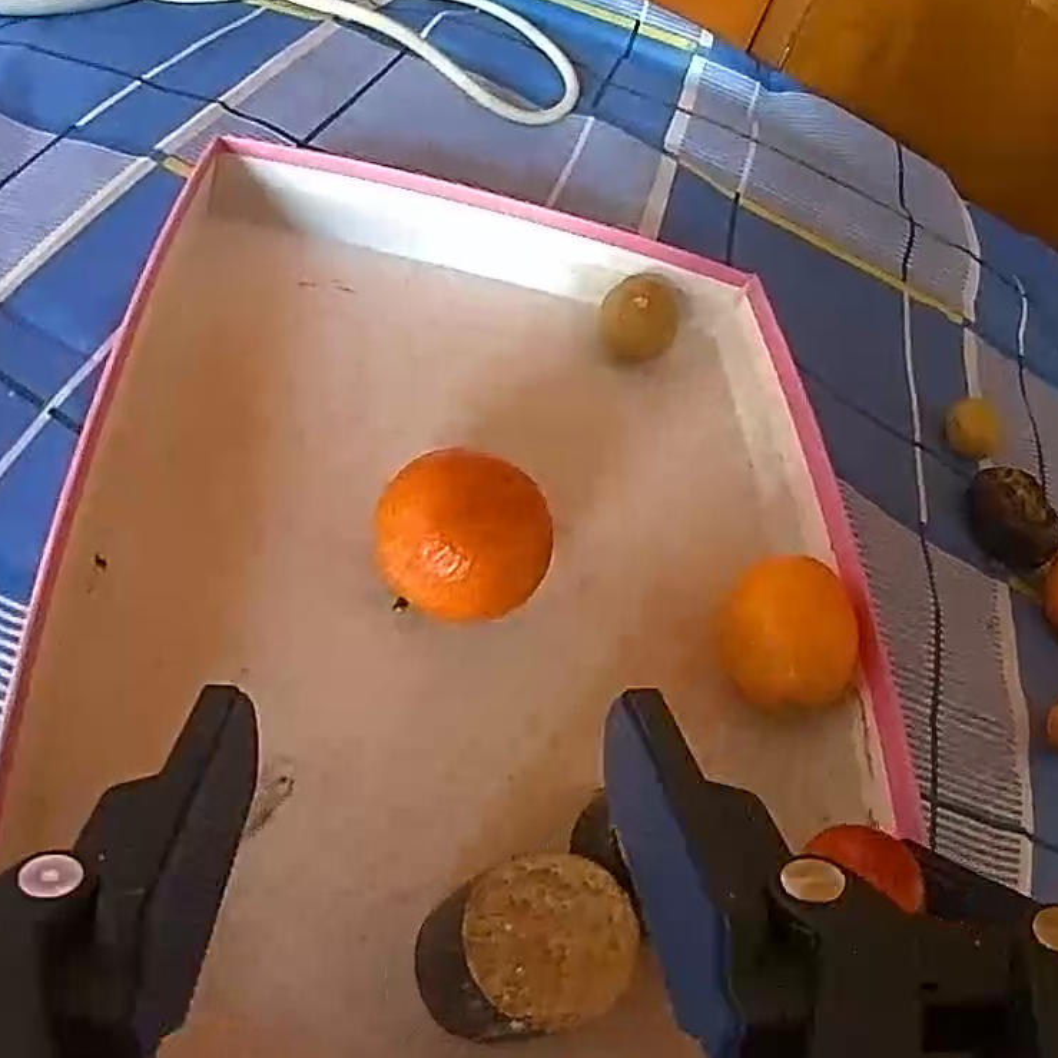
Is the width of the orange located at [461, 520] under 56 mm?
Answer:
Yes.
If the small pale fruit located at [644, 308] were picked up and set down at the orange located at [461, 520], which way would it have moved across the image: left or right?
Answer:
left
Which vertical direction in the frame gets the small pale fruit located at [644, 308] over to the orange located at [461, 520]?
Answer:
down
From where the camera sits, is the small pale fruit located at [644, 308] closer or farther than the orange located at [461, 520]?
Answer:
farther
